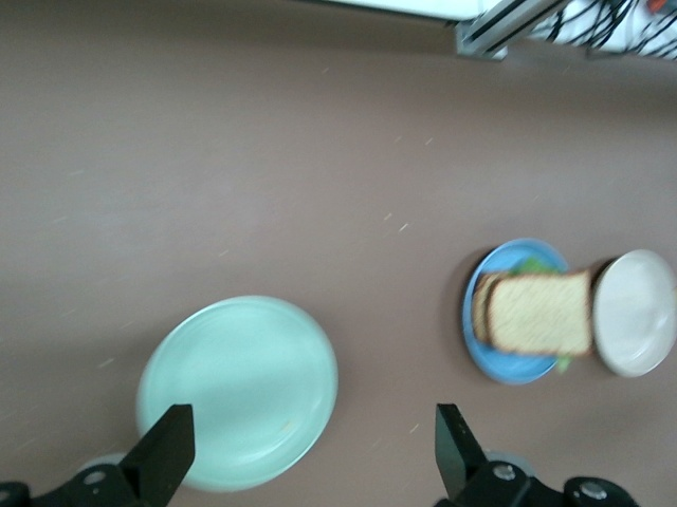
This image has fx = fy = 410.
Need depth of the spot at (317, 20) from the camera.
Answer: 49.2 centimeters
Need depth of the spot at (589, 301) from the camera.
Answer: 65.6 centimeters
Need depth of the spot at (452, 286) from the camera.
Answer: 55.9 centimeters
